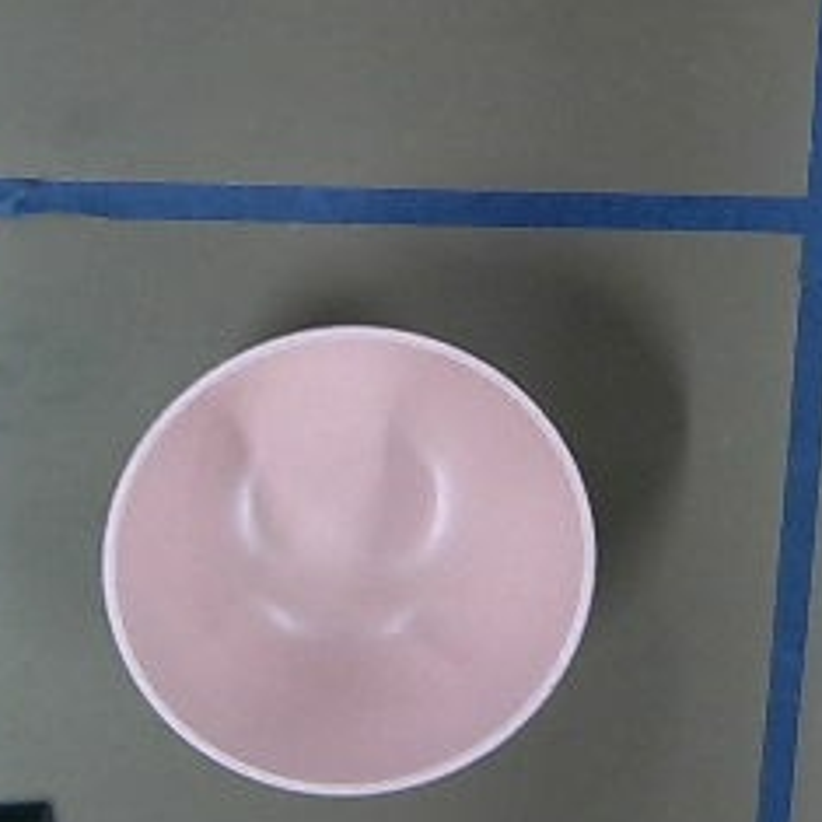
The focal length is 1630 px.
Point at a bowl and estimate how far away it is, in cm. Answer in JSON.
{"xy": [348, 561], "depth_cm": 43.8}
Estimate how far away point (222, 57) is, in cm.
41.5
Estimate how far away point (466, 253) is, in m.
0.43
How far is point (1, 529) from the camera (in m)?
0.43
